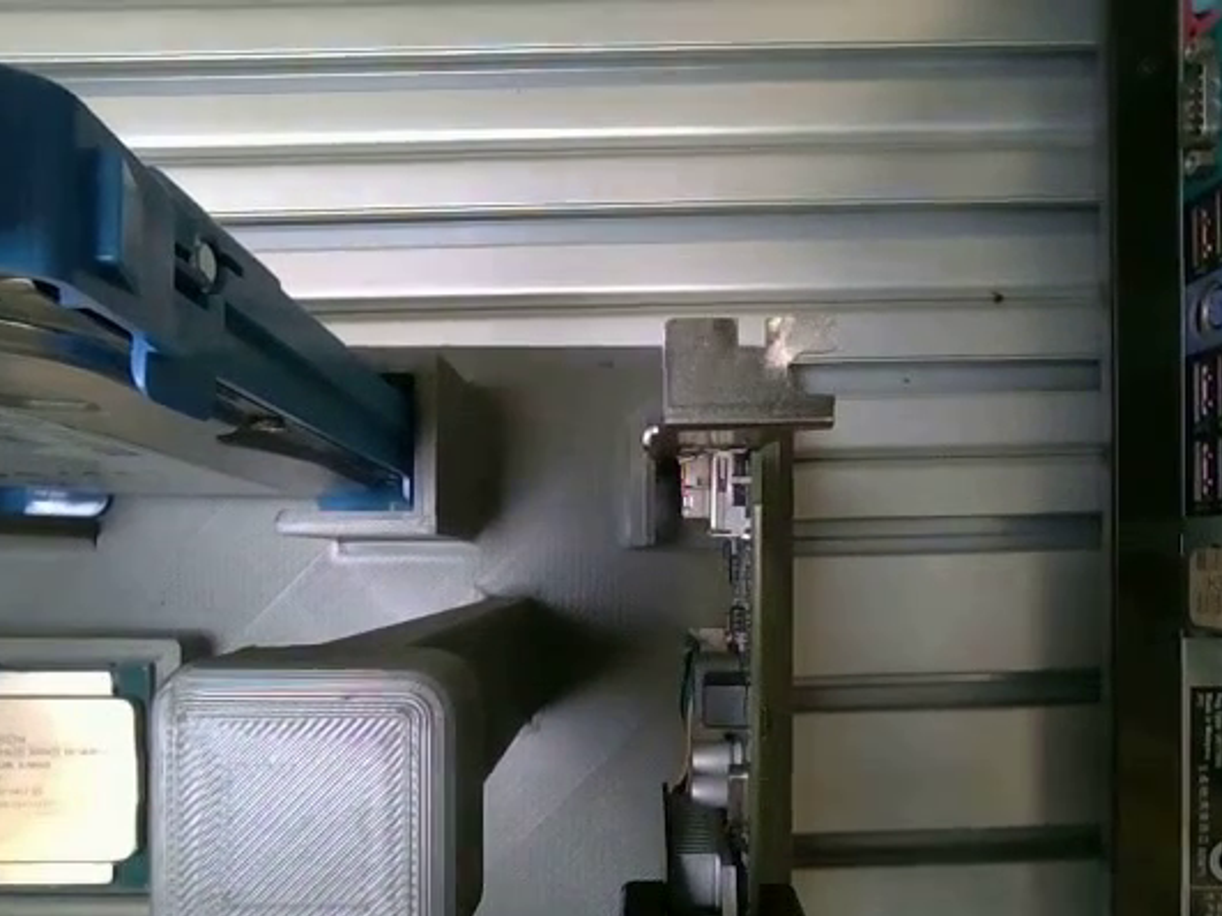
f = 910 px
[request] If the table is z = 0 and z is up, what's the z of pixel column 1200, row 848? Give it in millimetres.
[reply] 18 mm
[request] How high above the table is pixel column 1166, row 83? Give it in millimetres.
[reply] 26 mm
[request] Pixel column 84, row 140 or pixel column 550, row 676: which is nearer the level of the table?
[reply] pixel column 550, row 676
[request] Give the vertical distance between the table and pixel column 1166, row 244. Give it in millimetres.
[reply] 23 mm
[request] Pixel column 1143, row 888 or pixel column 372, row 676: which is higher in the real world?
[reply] pixel column 372, row 676
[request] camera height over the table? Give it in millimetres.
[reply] 224 mm
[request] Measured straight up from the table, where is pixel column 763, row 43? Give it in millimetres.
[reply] 0 mm
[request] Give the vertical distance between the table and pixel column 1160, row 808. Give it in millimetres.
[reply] 17 mm
